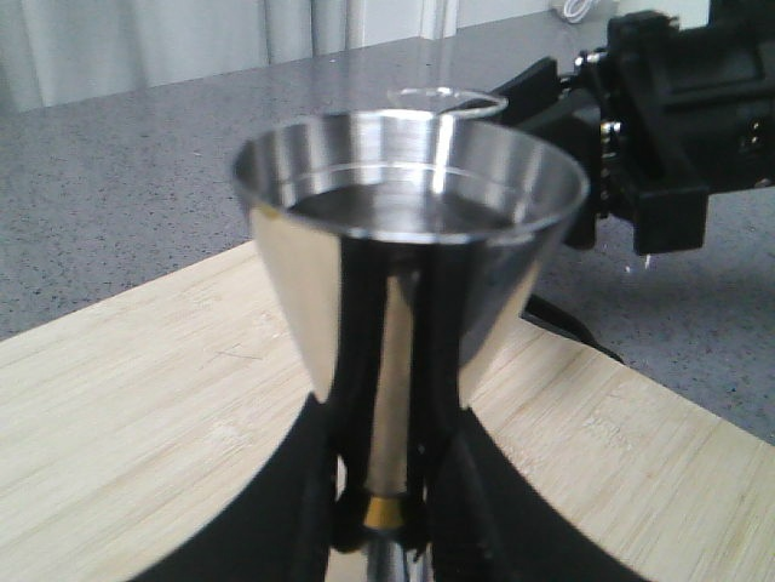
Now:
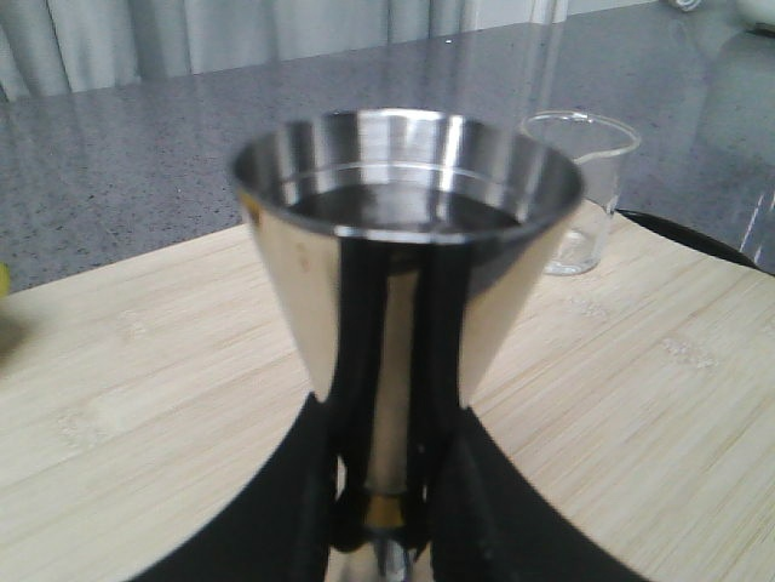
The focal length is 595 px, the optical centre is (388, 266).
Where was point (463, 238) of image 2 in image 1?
moved
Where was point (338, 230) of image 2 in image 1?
moved
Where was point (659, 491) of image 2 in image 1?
out of view
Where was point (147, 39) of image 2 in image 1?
out of view
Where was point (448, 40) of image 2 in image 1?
[333, 60]
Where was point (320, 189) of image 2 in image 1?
moved
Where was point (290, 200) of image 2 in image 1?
moved
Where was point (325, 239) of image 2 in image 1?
moved
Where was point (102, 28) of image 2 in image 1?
out of view
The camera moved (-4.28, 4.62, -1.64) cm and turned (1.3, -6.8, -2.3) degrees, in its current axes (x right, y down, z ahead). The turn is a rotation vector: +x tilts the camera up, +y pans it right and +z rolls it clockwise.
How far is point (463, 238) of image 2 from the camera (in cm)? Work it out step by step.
Same point in image 1: it moved, so can't triangulate
Depth by eye ≈ 6.3 cm
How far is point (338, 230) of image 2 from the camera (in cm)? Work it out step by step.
Same point in image 1: it moved, so can't triangulate
Depth by eye ≈ 6.4 cm
